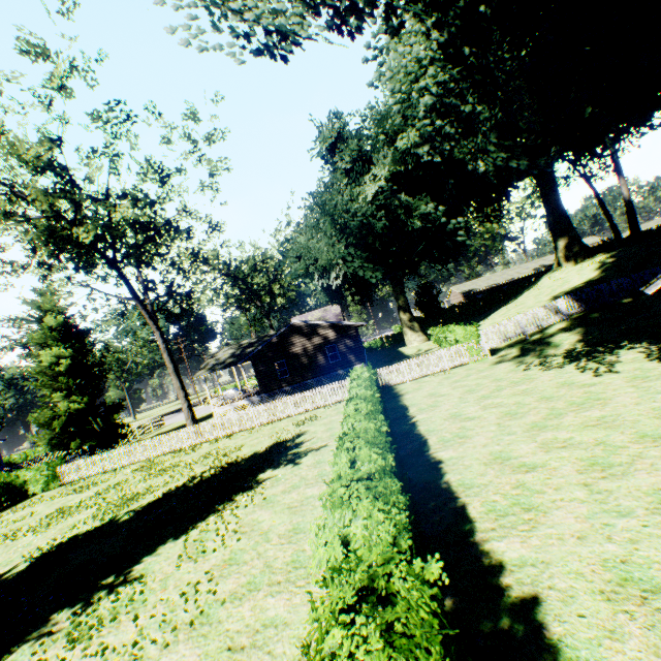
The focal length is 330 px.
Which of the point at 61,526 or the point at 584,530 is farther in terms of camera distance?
the point at 61,526

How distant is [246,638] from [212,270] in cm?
5505

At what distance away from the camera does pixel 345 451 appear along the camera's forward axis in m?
6.34

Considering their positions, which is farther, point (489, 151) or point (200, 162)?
point (489, 151)

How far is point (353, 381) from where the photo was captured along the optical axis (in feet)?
47.8

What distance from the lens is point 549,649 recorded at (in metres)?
3.68

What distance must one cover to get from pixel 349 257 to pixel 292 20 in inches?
1068

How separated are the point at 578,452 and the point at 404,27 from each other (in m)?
12.7

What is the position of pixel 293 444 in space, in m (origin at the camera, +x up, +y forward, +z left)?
(-5.16, 14.95, 1.66)

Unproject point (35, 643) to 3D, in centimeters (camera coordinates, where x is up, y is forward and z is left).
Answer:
(-629, 663, 591)

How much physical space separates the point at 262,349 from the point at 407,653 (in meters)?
29.3

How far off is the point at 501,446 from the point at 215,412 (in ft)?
91.4

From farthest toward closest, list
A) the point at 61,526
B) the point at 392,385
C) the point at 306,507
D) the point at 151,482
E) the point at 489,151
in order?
the point at 489,151
the point at 392,385
the point at 151,482
the point at 61,526
the point at 306,507

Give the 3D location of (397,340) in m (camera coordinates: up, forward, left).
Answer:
(-1.60, 54.00, -10.88)

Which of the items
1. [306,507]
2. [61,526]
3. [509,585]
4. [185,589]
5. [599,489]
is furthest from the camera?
[61,526]

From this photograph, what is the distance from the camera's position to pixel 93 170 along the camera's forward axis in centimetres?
1781

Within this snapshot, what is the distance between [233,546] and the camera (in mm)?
7902

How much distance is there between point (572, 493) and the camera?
6047 millimetres

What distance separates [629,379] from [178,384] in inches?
944

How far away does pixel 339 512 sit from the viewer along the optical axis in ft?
13.7

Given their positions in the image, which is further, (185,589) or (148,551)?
(148,551)

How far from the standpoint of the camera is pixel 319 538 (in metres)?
4.15

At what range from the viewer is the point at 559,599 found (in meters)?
4.19
